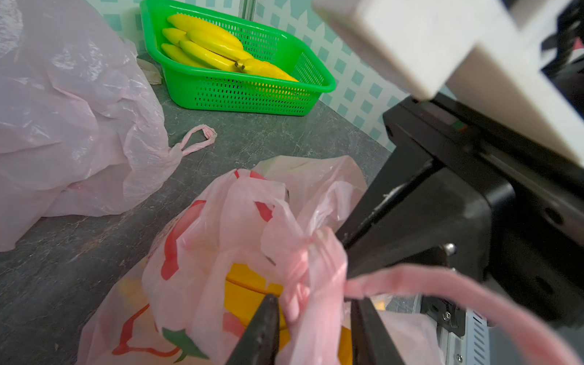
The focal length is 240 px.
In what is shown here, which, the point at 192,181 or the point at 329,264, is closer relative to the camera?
the point at 329,264

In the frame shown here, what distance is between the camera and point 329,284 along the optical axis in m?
0.085

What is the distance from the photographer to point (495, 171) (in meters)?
0.085

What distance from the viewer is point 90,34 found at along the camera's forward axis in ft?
0.810

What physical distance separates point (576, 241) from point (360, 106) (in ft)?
2.240

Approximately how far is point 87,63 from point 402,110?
0.279 metres

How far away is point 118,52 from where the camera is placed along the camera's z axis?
0.869 ft

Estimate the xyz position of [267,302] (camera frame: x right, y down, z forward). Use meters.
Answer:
(-0.008, 0.040, 0.088)

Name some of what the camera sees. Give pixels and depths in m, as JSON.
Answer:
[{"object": "knot", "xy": [308, 270], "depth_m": 0.088}]

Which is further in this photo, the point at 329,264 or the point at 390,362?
the point at 329,264

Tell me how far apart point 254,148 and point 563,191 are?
444 millimetres

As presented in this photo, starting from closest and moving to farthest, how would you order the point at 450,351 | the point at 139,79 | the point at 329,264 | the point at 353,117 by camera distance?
the point at 329,264, the point at 139,79, the point at 450,351, the point at 353,117

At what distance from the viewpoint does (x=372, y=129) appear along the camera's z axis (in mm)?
711

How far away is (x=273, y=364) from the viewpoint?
75mm

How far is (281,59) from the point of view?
2.341 ft

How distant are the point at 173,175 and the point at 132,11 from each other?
0.410 m

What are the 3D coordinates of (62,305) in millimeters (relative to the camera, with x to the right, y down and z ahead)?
(-214, 109, 250)

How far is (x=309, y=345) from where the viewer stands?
73 mm
